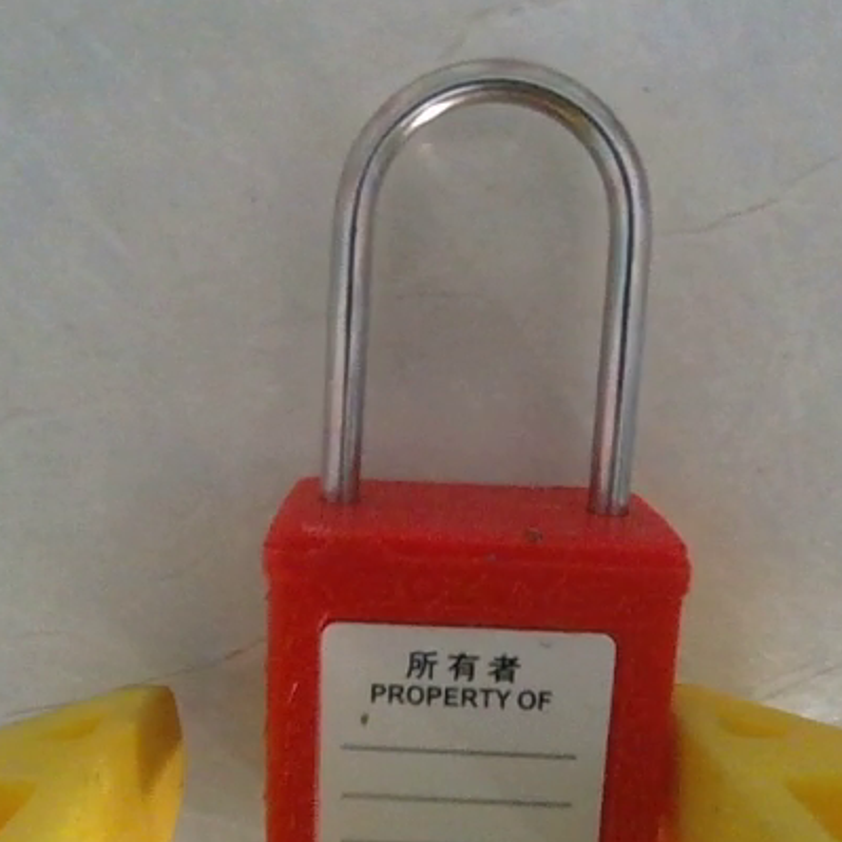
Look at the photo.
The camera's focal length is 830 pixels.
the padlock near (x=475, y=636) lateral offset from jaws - Right: 0.6 cm.
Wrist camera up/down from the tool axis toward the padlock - Up.
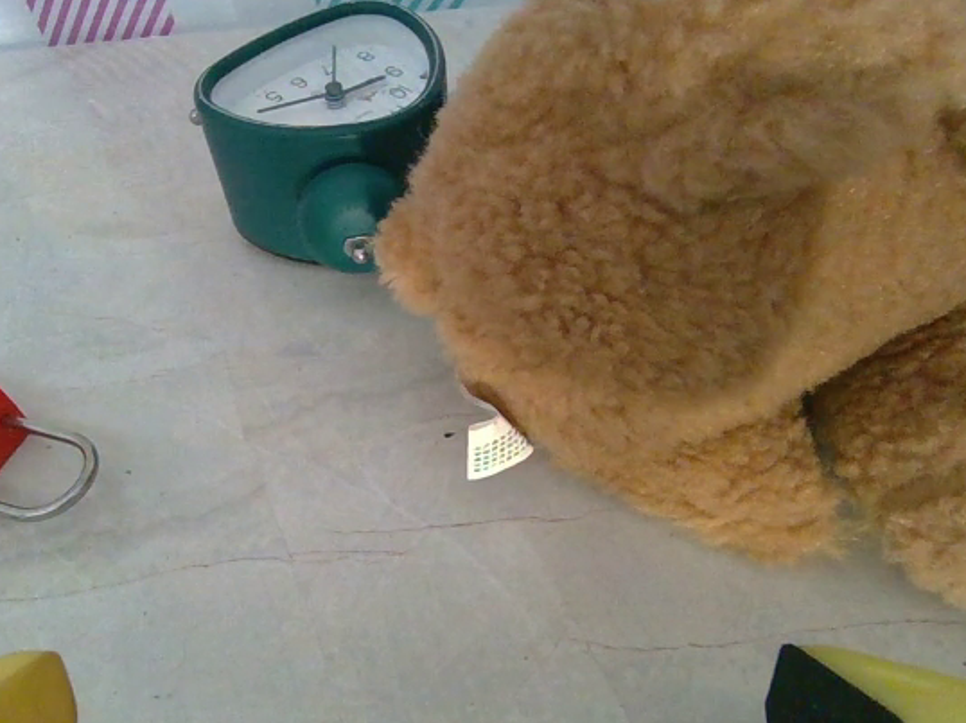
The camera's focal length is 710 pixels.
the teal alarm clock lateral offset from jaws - Left: 3.2 cm.
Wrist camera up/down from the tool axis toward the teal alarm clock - Up.
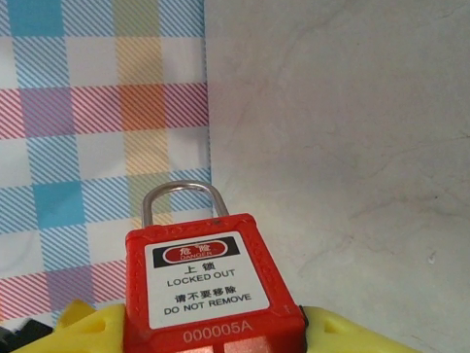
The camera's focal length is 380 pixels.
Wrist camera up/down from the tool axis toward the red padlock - Up.
